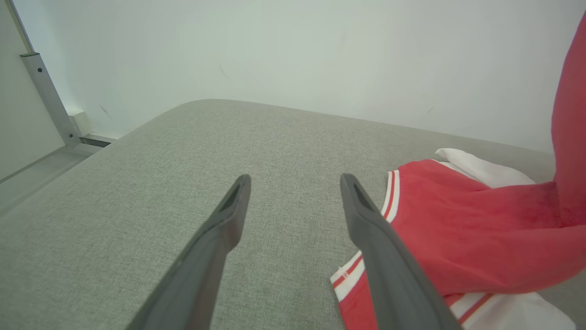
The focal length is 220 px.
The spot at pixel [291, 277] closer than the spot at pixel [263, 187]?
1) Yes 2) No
1

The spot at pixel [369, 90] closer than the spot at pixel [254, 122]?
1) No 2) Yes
1

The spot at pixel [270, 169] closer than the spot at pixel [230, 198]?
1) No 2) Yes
1

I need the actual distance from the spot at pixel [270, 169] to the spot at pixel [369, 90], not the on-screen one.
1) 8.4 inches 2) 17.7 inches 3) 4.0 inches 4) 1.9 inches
2

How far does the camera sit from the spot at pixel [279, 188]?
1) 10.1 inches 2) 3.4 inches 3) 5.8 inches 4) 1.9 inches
1

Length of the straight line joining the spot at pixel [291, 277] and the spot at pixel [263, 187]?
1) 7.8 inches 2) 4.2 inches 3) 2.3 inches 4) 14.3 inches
2

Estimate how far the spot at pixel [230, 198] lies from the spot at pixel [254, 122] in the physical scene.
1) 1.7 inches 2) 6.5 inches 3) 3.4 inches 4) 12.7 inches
4

